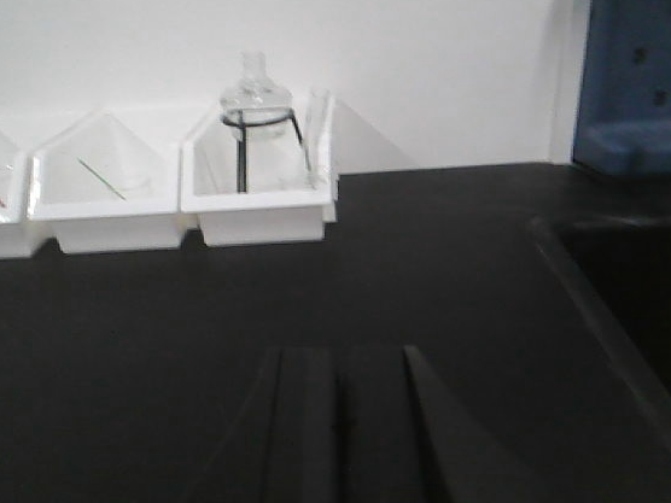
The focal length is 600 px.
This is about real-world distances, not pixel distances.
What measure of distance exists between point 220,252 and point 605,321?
379 mm

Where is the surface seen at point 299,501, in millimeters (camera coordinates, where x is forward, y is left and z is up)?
(74, 4, -30)

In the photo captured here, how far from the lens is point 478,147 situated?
0.818 metres

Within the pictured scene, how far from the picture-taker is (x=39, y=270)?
2.065 ft

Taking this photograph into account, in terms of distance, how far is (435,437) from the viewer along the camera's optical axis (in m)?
0.086

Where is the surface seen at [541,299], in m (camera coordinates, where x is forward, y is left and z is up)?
(0.516, -0.178, -0.042)

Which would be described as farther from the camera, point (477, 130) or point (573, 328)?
point (477, 130)

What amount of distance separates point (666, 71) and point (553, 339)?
0.464 meters

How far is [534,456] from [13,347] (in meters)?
0.414

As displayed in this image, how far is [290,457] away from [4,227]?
65.3 centimetres

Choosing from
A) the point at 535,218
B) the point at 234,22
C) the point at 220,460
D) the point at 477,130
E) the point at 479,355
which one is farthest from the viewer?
the point at 477,130

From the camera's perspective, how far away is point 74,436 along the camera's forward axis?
405mm

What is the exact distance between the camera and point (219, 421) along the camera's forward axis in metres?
0.407

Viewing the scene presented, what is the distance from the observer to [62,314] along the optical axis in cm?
54.7

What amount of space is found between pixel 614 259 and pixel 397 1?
399 millimetres

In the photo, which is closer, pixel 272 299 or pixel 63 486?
pixel 63 486

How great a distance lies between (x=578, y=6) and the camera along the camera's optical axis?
720 millimetres

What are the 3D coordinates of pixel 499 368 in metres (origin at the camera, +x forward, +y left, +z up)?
(0.437, -0.119, -0.086)

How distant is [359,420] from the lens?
3.71 inches

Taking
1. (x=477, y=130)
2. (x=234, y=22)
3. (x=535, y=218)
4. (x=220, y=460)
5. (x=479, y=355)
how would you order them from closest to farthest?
(x=220, y=460) < (x=479, y=355) < (x=535, y=218) < (x=234, y=22) < (x=477, y=130)

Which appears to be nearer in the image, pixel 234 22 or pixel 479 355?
pixel 479 355

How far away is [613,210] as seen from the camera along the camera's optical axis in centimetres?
66.5

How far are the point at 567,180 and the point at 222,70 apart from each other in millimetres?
467
